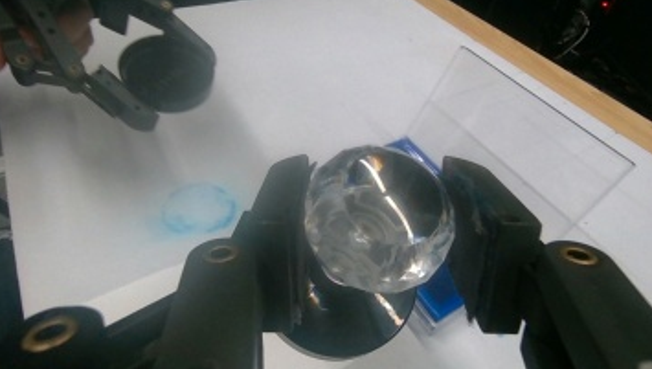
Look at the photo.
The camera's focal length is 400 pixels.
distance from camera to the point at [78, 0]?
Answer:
0.250 m
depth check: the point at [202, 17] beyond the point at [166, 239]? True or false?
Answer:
true
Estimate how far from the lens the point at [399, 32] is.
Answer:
0.489 m
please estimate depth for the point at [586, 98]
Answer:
0.461 m
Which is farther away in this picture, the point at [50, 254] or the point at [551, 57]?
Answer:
the point at [551, 57]
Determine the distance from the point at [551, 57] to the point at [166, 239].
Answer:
1.937 m
